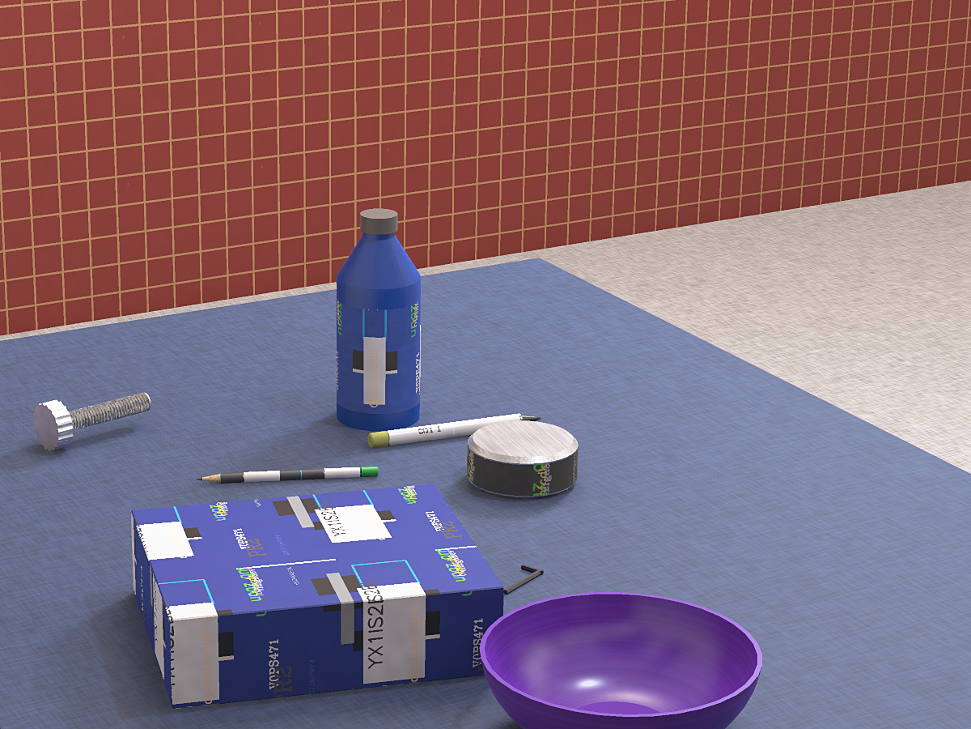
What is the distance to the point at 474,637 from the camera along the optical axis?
5.183ft

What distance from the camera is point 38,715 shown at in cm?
152.9

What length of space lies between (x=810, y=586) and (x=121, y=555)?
1.599ft

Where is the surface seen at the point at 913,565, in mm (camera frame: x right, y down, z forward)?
(305, 144, 1767)

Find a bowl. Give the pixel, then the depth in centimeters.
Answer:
[620,663], 157.3 centimeters

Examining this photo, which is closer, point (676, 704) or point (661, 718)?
point (661, 718)

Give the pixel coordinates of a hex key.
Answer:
(526,579)

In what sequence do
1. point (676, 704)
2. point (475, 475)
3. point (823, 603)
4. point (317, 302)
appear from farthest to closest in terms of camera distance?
point (317, 302) > point (475, 475) > point (823, 603) > point (676, 704)

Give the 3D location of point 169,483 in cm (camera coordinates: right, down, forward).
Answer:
(-24.1, 9.1, 189.0)

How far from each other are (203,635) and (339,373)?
50.8 centimetres

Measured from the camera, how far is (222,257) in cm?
489.2

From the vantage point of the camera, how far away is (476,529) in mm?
1816

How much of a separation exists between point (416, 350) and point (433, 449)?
0.289 feet

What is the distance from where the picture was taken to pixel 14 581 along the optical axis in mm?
1715

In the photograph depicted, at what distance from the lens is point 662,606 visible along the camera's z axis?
1.575 metres

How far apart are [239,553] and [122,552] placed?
0.588 feet

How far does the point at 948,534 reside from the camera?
1823 mm

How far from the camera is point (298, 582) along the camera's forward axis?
157.4 cm

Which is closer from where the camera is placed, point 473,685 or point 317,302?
point 473,685
